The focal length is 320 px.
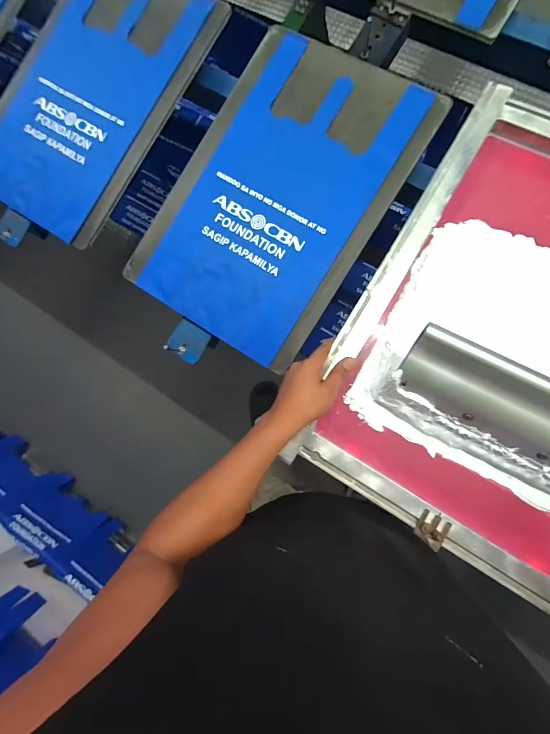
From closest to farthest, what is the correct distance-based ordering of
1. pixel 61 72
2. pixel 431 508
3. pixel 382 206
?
1. pixel 431 508
2. pixel 382 206
3. pixel 61 72

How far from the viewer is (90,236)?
0.675 metres

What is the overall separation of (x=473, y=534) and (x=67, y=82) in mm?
1154

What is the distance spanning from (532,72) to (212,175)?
0.641 m

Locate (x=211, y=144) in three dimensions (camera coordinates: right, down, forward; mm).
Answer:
(-126, -444, 640)

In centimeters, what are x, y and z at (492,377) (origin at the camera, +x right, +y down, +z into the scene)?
(25.4, 1.3, 37.5)

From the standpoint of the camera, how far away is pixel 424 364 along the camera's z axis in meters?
0.411

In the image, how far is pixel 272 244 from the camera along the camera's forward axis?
0.621 meters

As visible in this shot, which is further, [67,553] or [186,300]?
[67,553]

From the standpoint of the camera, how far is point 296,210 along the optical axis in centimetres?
62.1

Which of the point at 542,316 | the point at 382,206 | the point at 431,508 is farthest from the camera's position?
the point at 382,206

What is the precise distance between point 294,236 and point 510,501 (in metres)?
0.553

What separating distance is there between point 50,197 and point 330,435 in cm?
77.8

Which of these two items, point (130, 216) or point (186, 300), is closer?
point (186, 300)

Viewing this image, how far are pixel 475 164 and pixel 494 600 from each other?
721 millimetres

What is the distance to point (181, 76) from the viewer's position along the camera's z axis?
2.245 feet

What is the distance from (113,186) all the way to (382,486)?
0.763m

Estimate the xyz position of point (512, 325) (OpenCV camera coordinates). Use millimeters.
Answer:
(372, -65, 501)

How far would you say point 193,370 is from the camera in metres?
1.649

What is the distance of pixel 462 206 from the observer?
1.663 ft

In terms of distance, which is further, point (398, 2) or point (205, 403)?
point (205, 403)

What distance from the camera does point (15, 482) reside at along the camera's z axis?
4.520 feet

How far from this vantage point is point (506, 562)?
413 millimetres
